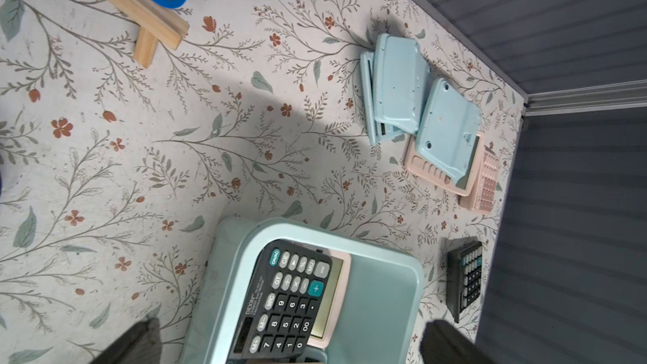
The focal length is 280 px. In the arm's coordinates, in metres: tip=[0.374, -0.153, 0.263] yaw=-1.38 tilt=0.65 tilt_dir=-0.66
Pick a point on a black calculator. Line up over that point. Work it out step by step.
Black calculator: at (286, 298)
Where the gripper would land: (175, 213)
Offset right in the image ~ 0.100 m
Offset up in the image ~ -0.087 m
Image right, in the arm's axes = (cos(yaw), sin(yaw)) = (cos(-1.38), sin(-1.38)) = (0.190, -0.982)
Image up, in the arm's axes = (-sin(yaw), cos(yaw)) = (0.982, 0.190)
Move = offset right * image right + offset up * image up = 0.100 * (0.190, -0.982) + (-0.087) * (0.982, 0.190) = (-0.066, -0.115) m
Goal = tip + move = (0.374, -0.153) + (-0.066, -0.115) = (0.308, -0.268) m
Length of the move = sqrt((-0.066)**2 + (-0.115)**2) = 0.133 m
Already lined up (within 0.02 m)? 0.133 >= 0.02, so no
